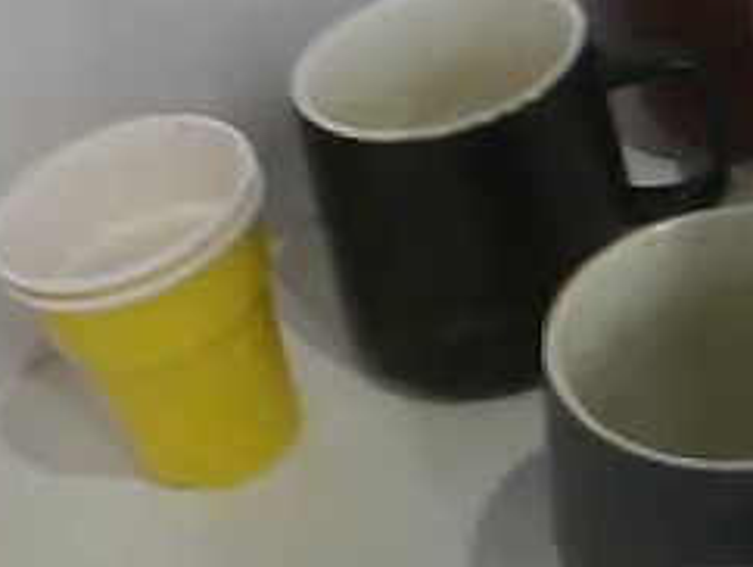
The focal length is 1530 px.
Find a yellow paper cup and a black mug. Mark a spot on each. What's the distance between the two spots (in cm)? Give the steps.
Yellow paper cup: at (175, 338), depth ≈ 38.3 cm
Black mug: at (440, 160), depth ≈ 38.4 cm
Offset in the image plane ≈ 8.0 cm
Depth offset = 38.4 - 38.3 = 0.1 cm
Total distance = sqrt(offset in the image plane^2 + depth offset^2) = sqrt(8.0^2 + 0.1^2) = 8.0 cm
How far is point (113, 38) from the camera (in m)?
0.46
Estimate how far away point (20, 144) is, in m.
0.46
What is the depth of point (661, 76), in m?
0.41
